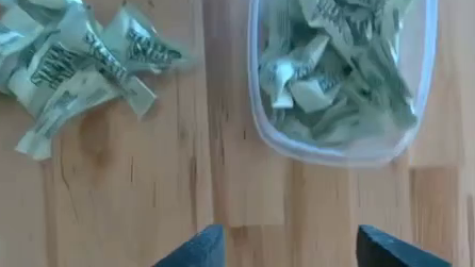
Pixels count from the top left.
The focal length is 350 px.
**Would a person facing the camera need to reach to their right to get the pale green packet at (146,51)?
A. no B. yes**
B. yes

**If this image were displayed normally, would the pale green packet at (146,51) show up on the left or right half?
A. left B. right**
A. left

